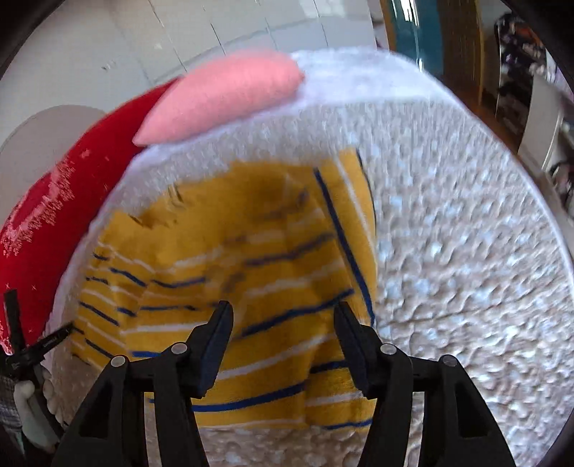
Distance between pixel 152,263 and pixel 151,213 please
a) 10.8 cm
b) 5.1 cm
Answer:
a
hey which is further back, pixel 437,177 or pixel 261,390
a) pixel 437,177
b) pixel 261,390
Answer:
a
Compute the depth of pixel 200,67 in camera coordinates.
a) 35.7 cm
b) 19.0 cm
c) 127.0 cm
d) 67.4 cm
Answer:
a
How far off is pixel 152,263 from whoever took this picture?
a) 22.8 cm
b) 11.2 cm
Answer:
a
